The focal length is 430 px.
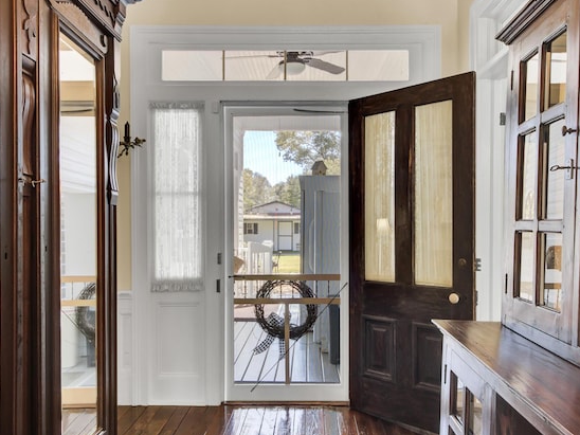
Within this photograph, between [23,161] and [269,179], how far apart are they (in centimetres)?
205

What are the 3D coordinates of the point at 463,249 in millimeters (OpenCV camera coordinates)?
(1021, 187, 2490)

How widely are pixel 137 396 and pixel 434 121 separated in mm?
2766

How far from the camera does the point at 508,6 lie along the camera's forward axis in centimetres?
237

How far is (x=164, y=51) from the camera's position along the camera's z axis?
3.11 meters

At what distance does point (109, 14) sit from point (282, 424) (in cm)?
250

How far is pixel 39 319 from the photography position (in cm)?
130

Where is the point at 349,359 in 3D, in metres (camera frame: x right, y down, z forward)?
(0.42, 0.99, 2.98)

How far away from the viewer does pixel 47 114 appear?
1.35 m

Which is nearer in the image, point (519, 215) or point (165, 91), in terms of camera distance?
point (519, 215)

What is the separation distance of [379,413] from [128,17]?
3240 mm

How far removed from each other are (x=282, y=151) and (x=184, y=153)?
697mm

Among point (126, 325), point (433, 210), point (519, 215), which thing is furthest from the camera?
point (126, 325)

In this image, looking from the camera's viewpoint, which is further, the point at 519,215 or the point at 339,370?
the point at 339,370

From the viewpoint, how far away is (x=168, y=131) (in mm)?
3083

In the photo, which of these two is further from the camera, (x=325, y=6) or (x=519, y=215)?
(x=325, y=6)

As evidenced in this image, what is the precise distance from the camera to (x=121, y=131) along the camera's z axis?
3.10m

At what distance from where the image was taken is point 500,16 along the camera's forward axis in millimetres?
2521

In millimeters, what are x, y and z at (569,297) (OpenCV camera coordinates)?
(766, 220, 1144)

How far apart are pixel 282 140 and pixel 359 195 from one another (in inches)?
28.4

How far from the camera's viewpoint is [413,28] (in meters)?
2.96

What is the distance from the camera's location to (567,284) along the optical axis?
1156 mm

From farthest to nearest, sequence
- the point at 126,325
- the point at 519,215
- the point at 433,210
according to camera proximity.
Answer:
the point at 126,325 > the point at 433,210 > the point at 519,215
